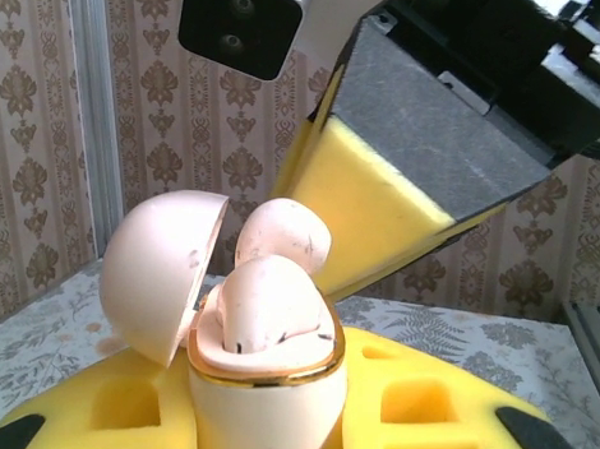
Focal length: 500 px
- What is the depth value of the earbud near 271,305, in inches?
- 2.8 in
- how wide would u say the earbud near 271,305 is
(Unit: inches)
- 0.6 in
